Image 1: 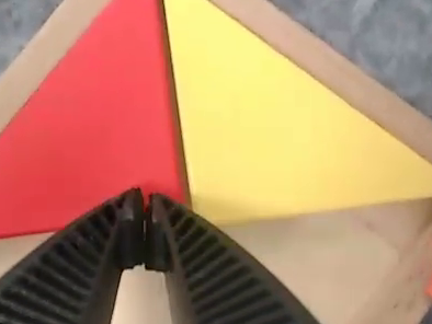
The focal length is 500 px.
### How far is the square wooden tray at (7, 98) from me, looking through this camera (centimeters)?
Approximately 12.6 cm

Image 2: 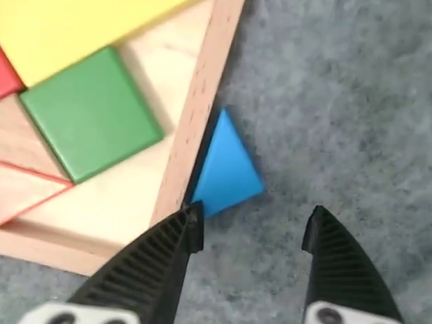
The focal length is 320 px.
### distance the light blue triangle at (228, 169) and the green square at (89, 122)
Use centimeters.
Approximately 5.2 cm

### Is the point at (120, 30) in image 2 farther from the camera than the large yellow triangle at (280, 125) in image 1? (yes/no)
No

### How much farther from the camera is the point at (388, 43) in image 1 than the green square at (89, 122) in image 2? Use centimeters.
3.4 cm

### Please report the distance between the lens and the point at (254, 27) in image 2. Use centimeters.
Approximately 11.4 cm

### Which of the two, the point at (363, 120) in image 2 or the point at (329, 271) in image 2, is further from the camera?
The point at (363, 120) in image 2

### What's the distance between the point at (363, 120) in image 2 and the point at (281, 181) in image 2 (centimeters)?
Approximately 3.9 cm

